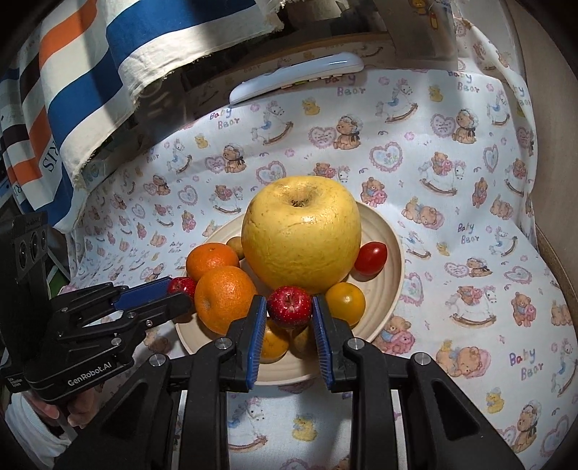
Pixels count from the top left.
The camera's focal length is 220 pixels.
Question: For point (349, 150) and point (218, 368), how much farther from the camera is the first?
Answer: That's about 0.148 m.

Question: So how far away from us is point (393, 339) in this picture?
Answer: It's 0.125 m away.

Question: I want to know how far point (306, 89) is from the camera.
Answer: Close to 0.175 m.

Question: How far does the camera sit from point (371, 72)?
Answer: Maybe 0.152 m.

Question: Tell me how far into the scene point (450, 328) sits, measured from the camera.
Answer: 0.121 m or so.

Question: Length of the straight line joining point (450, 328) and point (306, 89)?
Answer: Roughly 0.238 m in a straight line.

